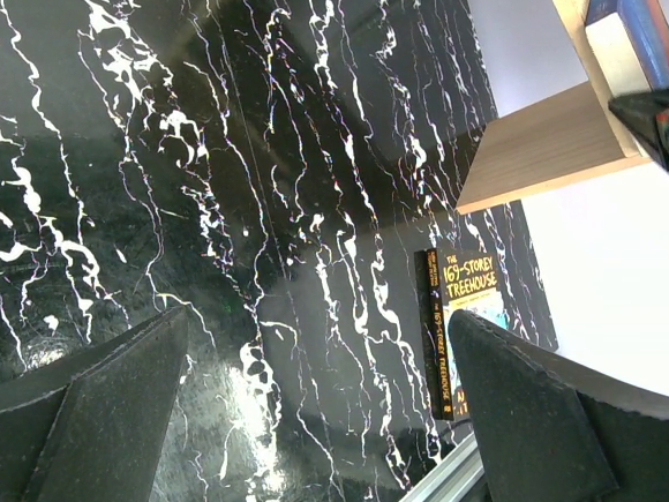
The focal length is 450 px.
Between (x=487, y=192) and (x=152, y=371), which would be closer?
(x=152, y=371)

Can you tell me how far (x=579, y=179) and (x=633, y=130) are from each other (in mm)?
123

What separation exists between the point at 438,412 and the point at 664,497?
1.543 ft

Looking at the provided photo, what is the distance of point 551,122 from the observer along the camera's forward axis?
0.60 meters

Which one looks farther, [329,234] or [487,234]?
[487,234]

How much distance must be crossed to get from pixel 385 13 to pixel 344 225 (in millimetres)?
307

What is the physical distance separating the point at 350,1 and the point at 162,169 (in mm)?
336

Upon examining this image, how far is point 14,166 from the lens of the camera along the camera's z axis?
269 mm

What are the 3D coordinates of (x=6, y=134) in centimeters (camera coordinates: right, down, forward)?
(-20.0, -7.1, 27.0)

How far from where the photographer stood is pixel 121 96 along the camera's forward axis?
32.3cm

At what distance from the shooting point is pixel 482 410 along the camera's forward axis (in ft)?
0.40

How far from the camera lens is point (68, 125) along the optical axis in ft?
0.97

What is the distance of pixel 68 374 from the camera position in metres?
0.09

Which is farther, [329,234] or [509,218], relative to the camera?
[509,218]

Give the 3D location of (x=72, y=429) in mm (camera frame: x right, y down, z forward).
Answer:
(-46, 31, 77)

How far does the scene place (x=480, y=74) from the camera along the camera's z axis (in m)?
0.73

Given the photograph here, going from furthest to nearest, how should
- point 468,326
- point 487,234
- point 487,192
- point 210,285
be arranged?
point 487,234, point 487,192, point 210,285, point 468,326

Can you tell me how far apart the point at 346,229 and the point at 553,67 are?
483mm

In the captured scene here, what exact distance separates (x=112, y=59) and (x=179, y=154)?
79mm

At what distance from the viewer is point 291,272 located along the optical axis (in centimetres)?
39.8

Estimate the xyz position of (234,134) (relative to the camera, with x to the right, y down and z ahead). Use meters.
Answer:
(-0.085, -0.099, 0.385)

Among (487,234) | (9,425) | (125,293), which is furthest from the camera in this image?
(487,234)

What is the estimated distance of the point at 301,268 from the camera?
407mm
